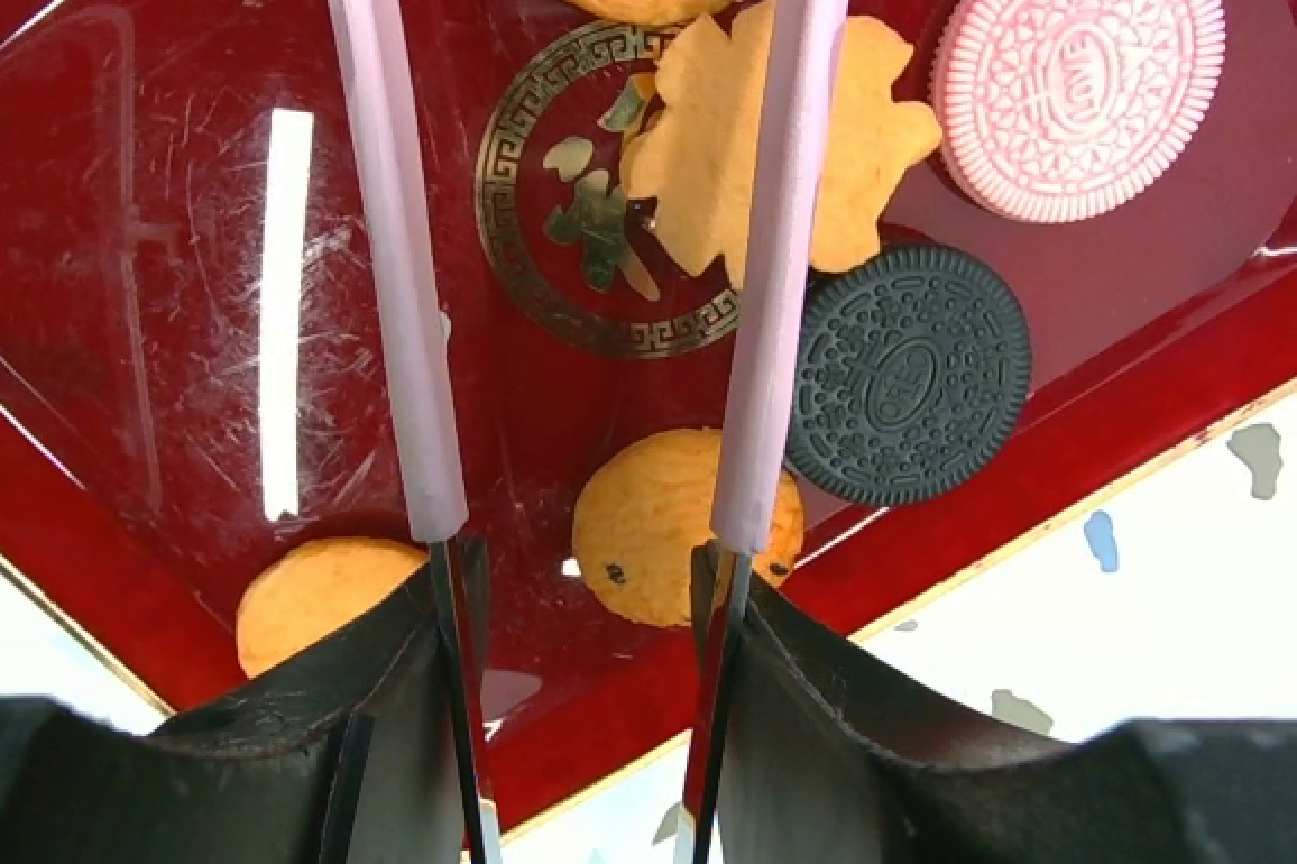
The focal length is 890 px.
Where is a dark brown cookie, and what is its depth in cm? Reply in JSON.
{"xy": [909, 373], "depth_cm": 14.8}
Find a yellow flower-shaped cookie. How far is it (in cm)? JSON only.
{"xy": [703, 155], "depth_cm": 13.1}
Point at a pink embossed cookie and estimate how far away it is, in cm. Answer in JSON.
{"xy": [1078, 37], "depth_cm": 13.4}
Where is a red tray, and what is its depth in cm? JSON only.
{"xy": [86, 234], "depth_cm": 14.2}
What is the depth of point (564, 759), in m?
0.17
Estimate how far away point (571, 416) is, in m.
0.16
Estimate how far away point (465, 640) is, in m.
0.12
